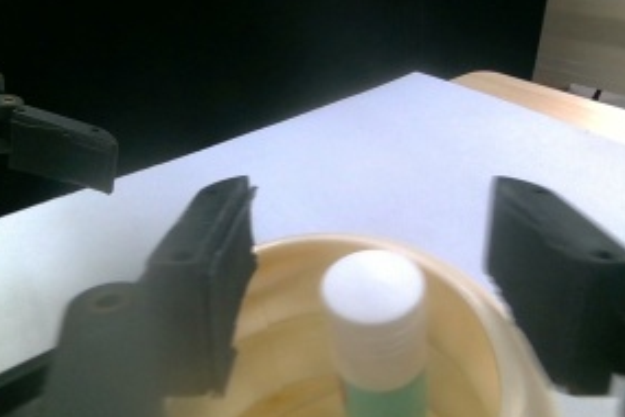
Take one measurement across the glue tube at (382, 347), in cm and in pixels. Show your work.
Actual size ≈ 2.2 cm
Edge pixels: (334, 350), (426, 346)
Size in pixels = √((426 − 334)² + (350 − 346)²) = 92 px
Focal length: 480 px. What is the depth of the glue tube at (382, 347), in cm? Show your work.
Depth = focal length × actual size ÷ size in pixels = 480 × 2.2 ÷ 92 = 11.5 cm
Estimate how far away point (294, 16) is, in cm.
108.2
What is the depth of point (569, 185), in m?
0.307
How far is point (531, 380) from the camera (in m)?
0.081
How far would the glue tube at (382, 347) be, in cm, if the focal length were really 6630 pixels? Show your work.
Depth = focal length × actual size ÷ size in pixels = 6630 × 2.2 ÷ 92 = 158.5 cm
